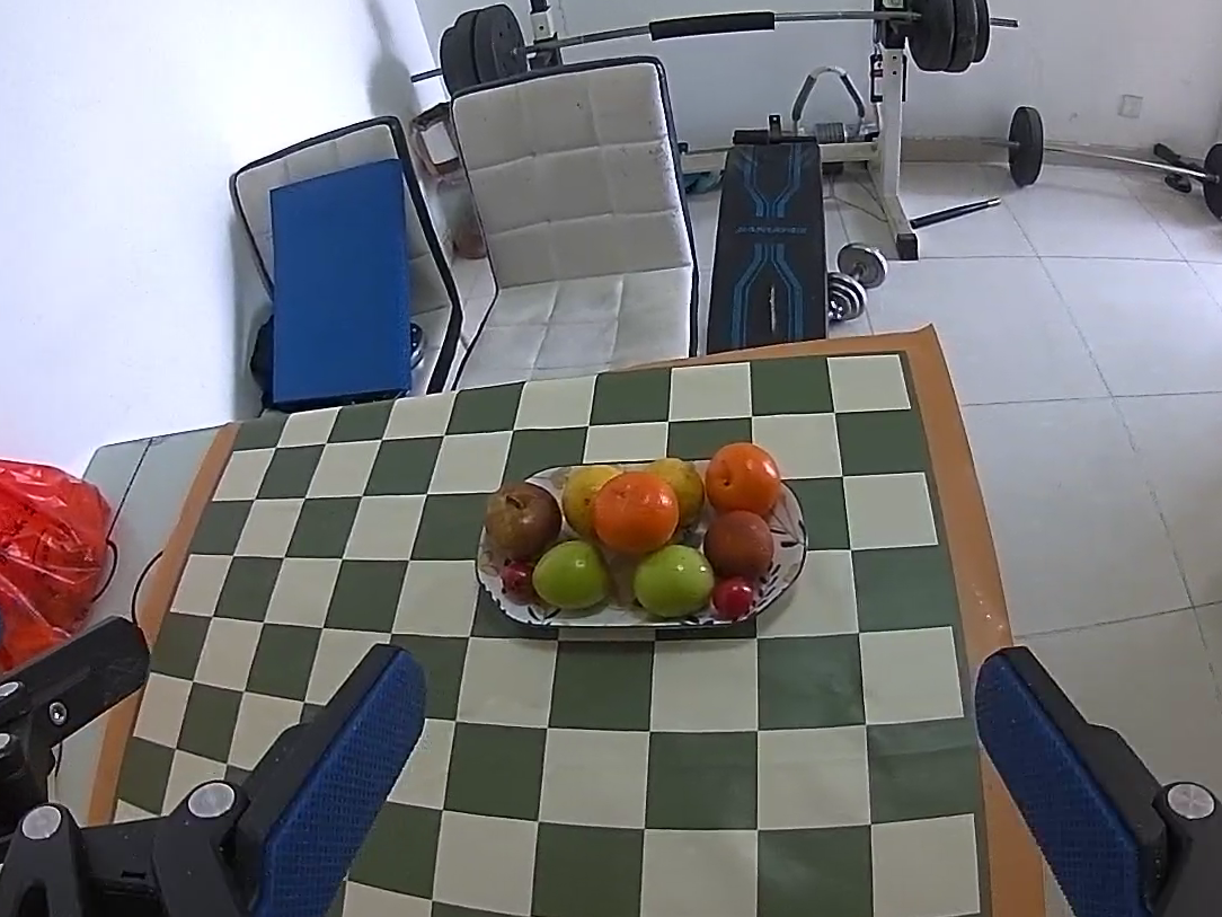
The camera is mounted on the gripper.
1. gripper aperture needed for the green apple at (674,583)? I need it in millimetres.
Around 59 mm across.
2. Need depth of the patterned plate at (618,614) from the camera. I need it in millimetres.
I'd say 531 mm.
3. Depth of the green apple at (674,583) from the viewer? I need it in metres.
0.500 m, roughly.
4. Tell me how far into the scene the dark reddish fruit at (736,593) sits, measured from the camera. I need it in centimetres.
Its depth is about 50.1 cm.
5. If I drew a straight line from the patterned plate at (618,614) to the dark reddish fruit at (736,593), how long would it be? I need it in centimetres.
The distance is about 9.7 cm.
